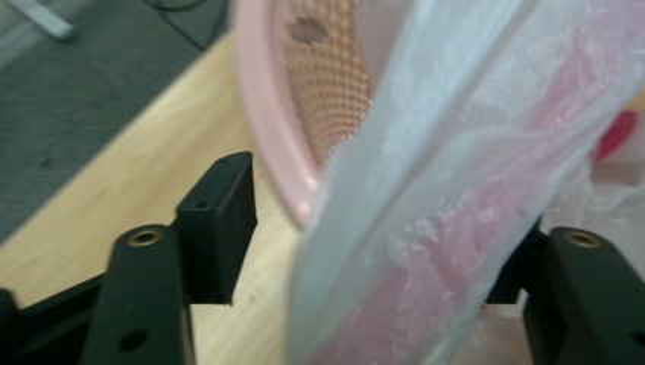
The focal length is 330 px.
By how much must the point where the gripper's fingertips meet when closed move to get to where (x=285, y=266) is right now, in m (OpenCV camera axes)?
(-0.047, 0.082, 0.217)

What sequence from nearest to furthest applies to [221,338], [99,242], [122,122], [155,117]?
1. [221,338]
2. [99,242]
3. [155,117]
4. [122,122]

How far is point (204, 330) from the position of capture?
0.305m

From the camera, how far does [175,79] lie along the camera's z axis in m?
1.156

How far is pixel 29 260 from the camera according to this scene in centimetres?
32.6

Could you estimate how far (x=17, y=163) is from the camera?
102.1cm

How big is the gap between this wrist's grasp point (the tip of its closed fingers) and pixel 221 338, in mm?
260

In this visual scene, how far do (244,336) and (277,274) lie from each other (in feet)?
0.207

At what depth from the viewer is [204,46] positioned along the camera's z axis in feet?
3.991

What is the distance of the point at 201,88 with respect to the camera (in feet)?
1.330

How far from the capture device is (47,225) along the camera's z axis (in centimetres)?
33.9

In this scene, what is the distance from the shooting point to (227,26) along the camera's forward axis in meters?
1.257

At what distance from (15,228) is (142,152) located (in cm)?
90.4

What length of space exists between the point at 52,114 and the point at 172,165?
41.40 inches

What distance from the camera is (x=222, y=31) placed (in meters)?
1.247

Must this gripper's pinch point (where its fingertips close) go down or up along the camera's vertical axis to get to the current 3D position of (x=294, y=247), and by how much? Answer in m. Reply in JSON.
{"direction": "down", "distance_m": 0.063}

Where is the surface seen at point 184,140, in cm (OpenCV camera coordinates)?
(-15.8, -4.8, 37.8)

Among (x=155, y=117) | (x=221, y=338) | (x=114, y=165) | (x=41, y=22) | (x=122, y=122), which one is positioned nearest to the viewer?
(x=221, y=338)

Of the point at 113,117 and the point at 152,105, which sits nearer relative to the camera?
the point at 152,105

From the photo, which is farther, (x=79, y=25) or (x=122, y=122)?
(x=79, y=25)

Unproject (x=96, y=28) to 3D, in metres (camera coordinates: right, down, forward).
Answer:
(-0.854, -0.585, 1.238)

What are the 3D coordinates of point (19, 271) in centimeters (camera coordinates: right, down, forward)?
(-29.8, 8.7, 32.2)

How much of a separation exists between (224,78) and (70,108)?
100.7cm

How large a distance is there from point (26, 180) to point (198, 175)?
3.281 ft

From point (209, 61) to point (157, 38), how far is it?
39.67 inches

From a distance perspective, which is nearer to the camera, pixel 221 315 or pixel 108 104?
pixel 221 315
